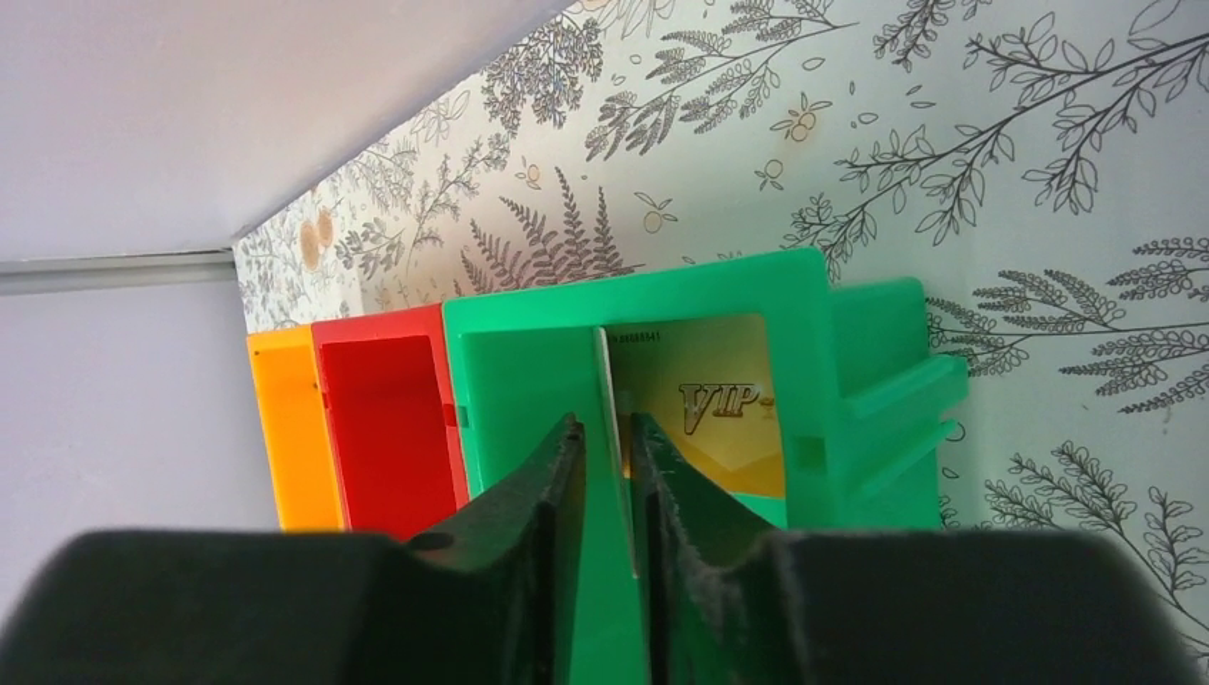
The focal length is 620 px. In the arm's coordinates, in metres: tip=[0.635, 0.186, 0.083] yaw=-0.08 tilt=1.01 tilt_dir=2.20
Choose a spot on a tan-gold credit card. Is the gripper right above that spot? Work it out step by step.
Tan-gold credit card: at (690, 364)
Spot straight below the gripper: (740, 387)
Error right in the image ≈ -0.019 m
Error up in the image ≈ 0.004 m
Image right, in the arm's axes = (cos(yaw), sin(yaw)) = (cos(-0.08), sin(-0.08)) = (0.997, -0.080)
Image up, in the arm's axes = (-sin(yaw), cos(yaw)) = (0.080, 0.997)
Move = error right * image right + error up * image up = -0.019 * (0.997, -0.080) + 0.004 * (0.080, 0.997) = (-0.019, 0.006) m
New position = tip + move = (0.635, 0.186) + (-0.019, 0.006) = (0.616, 0.192) m
Distance to move = sqrt((-0.019)^2 + 0.006^2) = 0.01992 m
Lined up (within 0.02 m)? 0.01992 < 0.02, so yes
